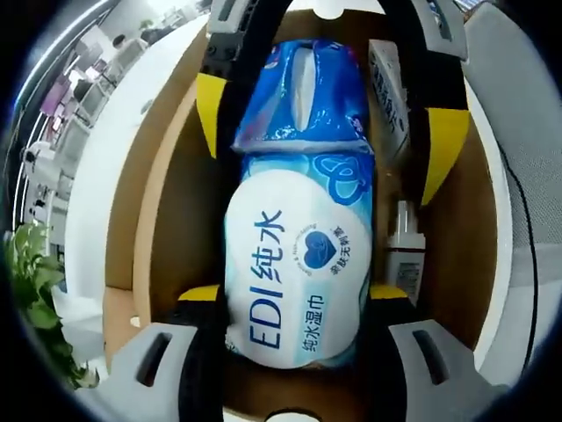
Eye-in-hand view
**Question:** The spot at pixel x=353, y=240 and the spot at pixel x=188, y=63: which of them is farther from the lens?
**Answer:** spot at pixel x=188, y=63

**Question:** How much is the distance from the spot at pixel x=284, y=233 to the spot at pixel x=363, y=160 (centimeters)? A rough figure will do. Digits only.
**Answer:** 6

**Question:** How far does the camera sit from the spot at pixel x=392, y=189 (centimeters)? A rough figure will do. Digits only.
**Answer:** 13

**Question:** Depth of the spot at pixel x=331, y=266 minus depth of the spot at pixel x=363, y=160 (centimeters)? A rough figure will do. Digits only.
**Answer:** -2

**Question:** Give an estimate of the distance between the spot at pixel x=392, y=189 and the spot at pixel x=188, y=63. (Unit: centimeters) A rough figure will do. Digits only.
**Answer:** 28

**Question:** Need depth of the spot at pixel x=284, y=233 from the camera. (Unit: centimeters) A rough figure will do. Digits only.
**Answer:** 8

